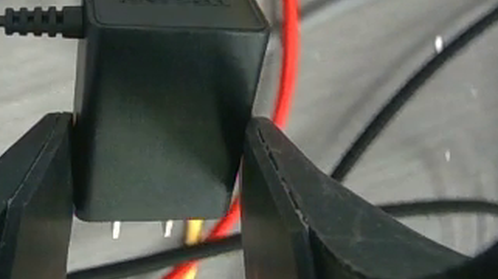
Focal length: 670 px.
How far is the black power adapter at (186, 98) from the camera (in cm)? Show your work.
Physical size: about 3.4 cm
Edges: (77, 92), (252, 103)
Size in the image = sqrt((252 - 77)^2 + (103 - 92)^2) = 175 px
Depth = focal length * physical size / size in the image = 670 * 3.4 / 175 = 13.0 cm
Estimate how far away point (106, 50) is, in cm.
12.1
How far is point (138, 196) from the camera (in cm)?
13.8
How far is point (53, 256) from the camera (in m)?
0.110
